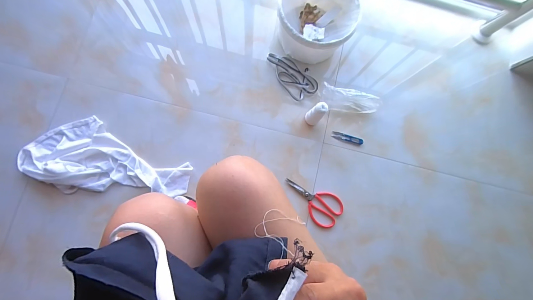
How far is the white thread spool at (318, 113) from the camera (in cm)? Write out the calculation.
Edges: (306, 123), (326, 103)
Actual size: about 8.2 cm
Size in pixels = sqrt((326 - 306)^2 + (123 - 103)^2) = 28 px
Focal length: about 250 px
Depth = focal length * actual size / size in pixels = 250 * 8.2 / 28 = 73.2 cm
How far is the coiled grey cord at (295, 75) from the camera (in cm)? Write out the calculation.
Edges: (269, 53), (302, 99)
Actual size: about 18.2 cm
Size in pixels = sqrt((302 - 269)^2 + (99 - 53)^2) = 57 px
Depth = focal length * actual size / size in pixels = 250 * 18.2 / 57 = 79.8 cm
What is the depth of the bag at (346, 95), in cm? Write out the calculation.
Edges: (320, 93), (378, 108)
Actual size: about 18.8 cm
Size in pixels = sqrt((378 - 320)^2 + (108 - 93)^2) = 60 px
Depth = focal length * actual size / size in pixels = 250 * 18.8 / 60 = 78.3 cm
